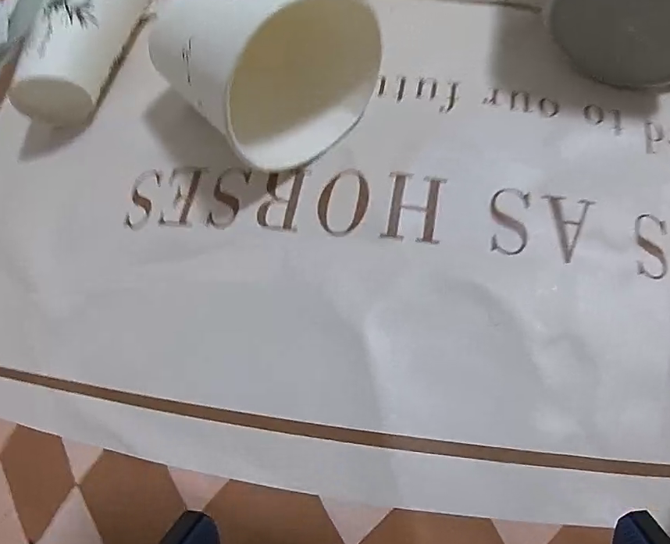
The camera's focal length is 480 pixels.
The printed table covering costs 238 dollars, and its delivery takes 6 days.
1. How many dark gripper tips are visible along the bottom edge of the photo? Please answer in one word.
Two
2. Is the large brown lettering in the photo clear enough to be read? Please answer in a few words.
Yes, it is legible.
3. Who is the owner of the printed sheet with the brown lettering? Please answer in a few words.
The photo cannot tell.
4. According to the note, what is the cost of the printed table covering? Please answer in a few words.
238 dollars
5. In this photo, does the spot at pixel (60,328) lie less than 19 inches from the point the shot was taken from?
Yes.
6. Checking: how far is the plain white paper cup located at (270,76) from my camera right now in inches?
8.0
